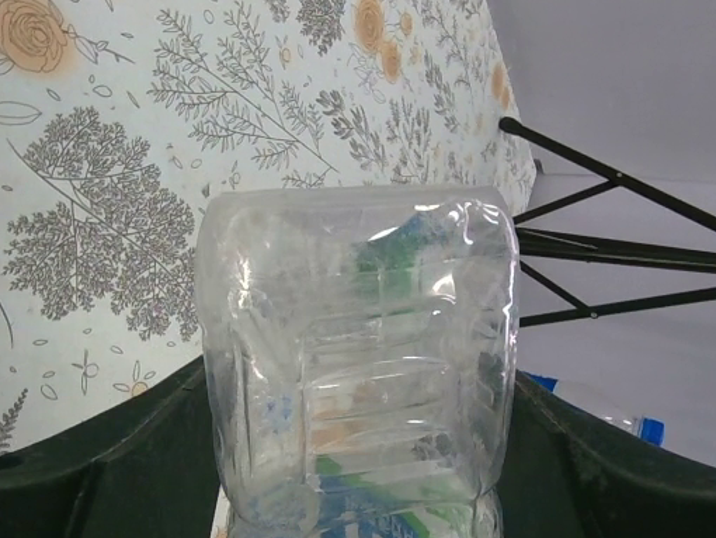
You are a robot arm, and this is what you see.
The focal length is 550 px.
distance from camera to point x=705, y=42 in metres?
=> about 0.575 meters
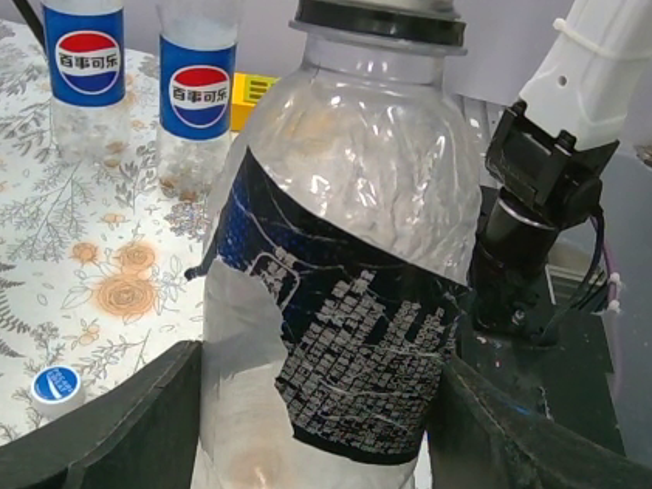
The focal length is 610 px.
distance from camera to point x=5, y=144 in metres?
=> about 0.549 meters
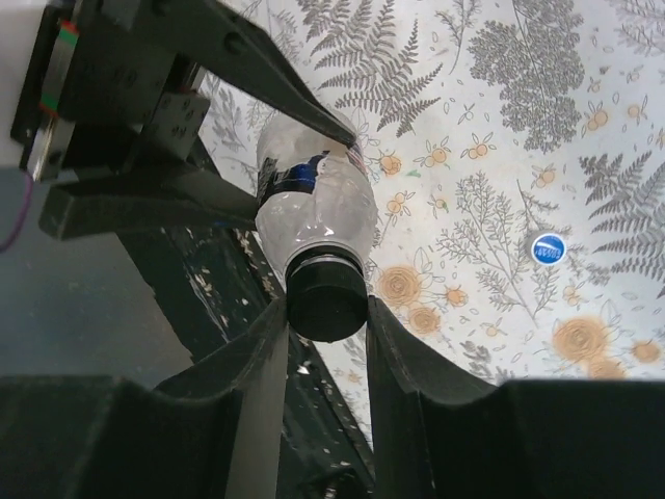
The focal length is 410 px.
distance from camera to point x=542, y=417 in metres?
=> about 0.032 meters
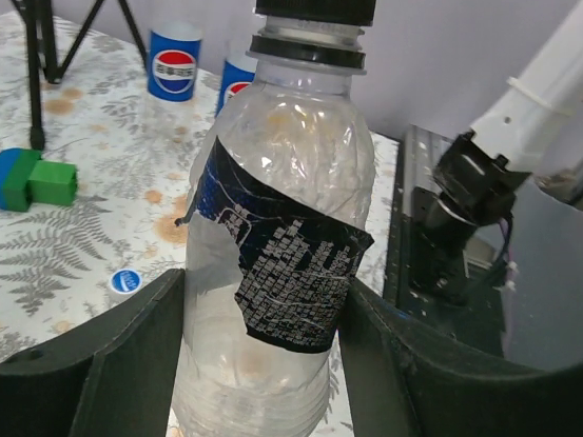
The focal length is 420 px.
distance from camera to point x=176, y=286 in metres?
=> about 0.128 meters
